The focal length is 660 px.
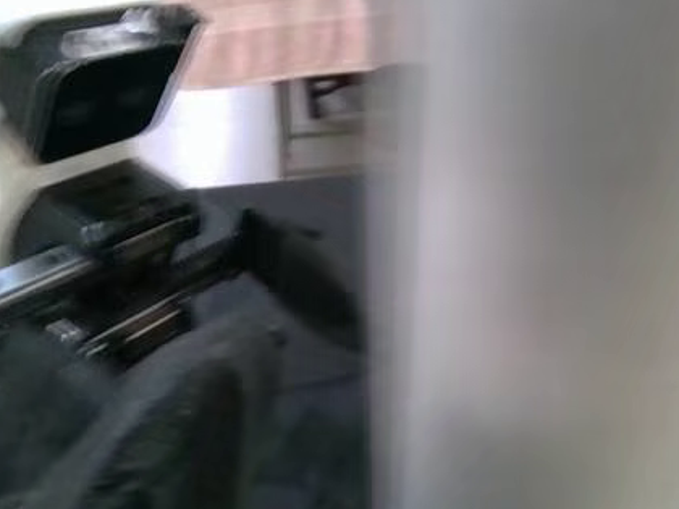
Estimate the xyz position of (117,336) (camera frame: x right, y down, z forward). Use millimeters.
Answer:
(-62, 23, 189)

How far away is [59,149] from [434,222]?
0.148 metres

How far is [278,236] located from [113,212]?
0.190ft

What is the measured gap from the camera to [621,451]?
61mm

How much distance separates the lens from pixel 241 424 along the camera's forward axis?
0.083 meters

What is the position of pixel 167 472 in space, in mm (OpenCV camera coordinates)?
(-18, 23, 70)

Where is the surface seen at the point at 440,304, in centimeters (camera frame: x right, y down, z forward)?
(1.0, 0.5, 6.2)

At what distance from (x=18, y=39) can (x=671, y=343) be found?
6.29 inches

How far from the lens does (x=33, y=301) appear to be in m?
0.176

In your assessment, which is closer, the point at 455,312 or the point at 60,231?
the point at 455,312

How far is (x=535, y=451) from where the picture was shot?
0.064 m

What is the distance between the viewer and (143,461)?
0.068 metres

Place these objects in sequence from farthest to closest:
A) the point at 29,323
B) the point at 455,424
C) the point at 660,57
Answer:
the point at 29,323 → the point at 455,424 → the point at 660,57

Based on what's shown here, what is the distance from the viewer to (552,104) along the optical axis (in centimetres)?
4.8

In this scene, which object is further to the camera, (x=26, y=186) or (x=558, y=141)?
(x=26, y=186)

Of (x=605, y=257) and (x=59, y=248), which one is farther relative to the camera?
(x=59, y=248)

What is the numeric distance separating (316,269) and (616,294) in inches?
6.89

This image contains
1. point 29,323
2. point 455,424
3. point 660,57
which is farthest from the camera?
point 29,323

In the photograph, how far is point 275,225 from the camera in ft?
0.749

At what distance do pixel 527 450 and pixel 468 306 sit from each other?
1.7 centimetres

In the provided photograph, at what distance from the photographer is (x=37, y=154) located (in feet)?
0.573

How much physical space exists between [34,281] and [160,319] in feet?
0.125

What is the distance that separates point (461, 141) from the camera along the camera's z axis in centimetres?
5.3
